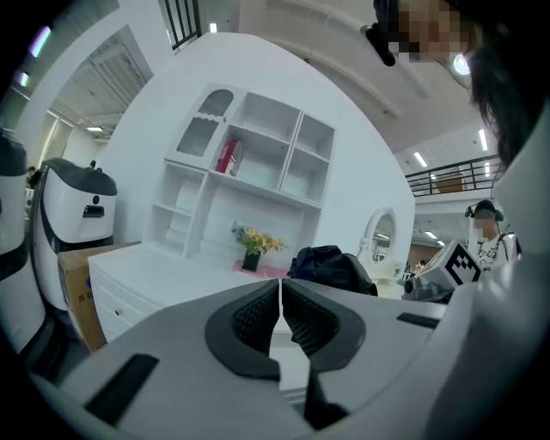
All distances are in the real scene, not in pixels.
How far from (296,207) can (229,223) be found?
503mm

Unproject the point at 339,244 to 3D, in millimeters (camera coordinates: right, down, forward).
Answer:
(578, 250, 1110)

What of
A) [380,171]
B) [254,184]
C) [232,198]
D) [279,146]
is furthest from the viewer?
[380,171]

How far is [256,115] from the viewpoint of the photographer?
2.942 ft

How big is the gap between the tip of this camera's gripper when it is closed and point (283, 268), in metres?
0.927

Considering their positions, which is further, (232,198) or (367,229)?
(367,229)

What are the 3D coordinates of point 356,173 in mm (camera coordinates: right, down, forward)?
(823, -456, 1172)

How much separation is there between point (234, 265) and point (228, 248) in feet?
0.507

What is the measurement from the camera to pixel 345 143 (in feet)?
3.788

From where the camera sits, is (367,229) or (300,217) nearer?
(300,217)

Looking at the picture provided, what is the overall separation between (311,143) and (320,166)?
13.22 inches

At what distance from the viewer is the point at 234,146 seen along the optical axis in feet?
2.432

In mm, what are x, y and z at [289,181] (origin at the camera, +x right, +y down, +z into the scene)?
(102, -281, 995)

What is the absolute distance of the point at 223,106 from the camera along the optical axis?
0.646 meters

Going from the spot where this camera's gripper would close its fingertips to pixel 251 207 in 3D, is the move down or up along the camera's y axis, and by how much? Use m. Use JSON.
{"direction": "up", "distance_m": 0.125}

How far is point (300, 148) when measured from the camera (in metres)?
0.761

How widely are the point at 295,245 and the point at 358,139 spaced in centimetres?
138.9

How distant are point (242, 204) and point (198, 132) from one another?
55.4 cm

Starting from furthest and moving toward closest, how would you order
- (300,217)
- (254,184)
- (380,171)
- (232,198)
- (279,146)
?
1. (380,171)
2. (300,217)
3. (232,198)
4. (279,146)
5. (254,184)

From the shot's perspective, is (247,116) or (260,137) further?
(247,116)

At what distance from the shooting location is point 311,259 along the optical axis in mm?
144

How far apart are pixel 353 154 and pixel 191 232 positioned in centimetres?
158.7

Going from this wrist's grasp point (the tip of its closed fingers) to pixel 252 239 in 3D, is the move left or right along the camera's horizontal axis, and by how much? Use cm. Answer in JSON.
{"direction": "left", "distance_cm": 13.9}

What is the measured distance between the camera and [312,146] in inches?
41.22

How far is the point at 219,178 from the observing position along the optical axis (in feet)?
2.399

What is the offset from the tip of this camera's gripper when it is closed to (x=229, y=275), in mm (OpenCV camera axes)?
(-257, 260, 532)

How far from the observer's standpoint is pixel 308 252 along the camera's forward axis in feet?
0.480
